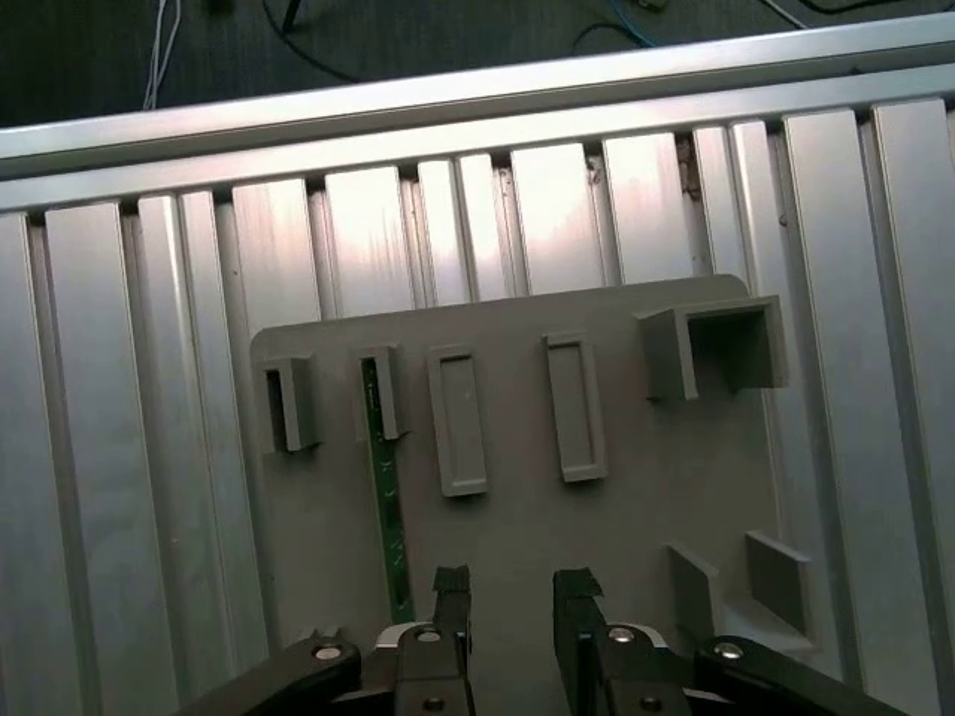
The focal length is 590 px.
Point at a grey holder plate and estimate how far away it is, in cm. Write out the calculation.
Location: (542, 466)
Opposite edges: (270, 536), (771, 479)
Apparent size = √((771 − 270)² + (536 − 479)²) = 504 px
True size ≈ 20.7 cm
Depth = focal length × true size / apparent size = 590 × 20.7 / 504 = 24.2 cm
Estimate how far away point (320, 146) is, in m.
0.250
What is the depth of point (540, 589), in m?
0.239
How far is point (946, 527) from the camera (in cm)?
24.9
